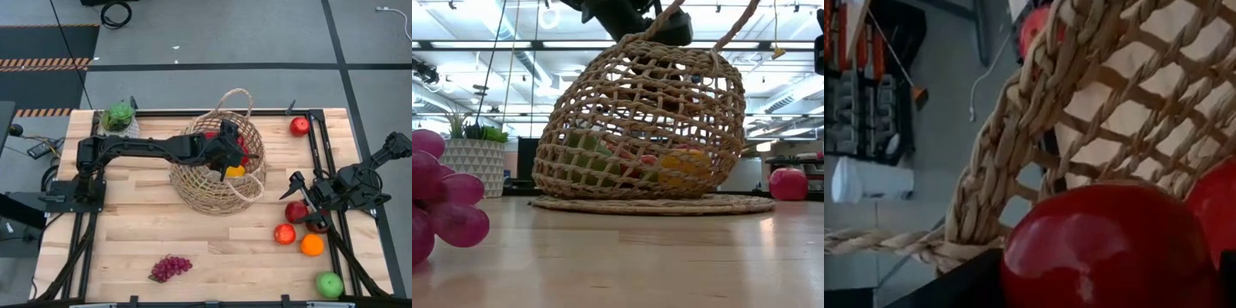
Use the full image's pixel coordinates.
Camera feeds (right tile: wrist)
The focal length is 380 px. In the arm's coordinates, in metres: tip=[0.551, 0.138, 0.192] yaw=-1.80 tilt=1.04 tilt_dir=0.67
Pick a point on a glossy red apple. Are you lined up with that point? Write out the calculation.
Glossy red apple: at (1111, 295)
Where the gripper would land if lowered vertically: (1121, 269)
Offset right in the image ≈ 0.018 m, ignoring height (the point only appears left of the landing spot because of the viewpoint)
Offset up in the image ≈ -0.006 m
Image right, in the arm's axes = (cos(yaw), sin(yaw)) = (cos(-1.80), sin(-1.80)) = (-0.227, -0.974)
Image up, in the arm's axes = (-sin(yaw), cos(yaw)) = (0.974, -0.227)
Move = offset right · image right + offset up · image up = 0.018 · (-0.227, -0.974) + (-0.006) · (0.974, -0.227) = (-0.010, -0.016) m
Goal = tip + move = (0.551, 0.138) + (-0.010, -0.016) = (0.541, 0.122) m
Length of the move = √((-0.010)² + (-0.016)²) = 0.019 m
Lined up (within 0.02 m)? 0.019 < 0.02, so yes
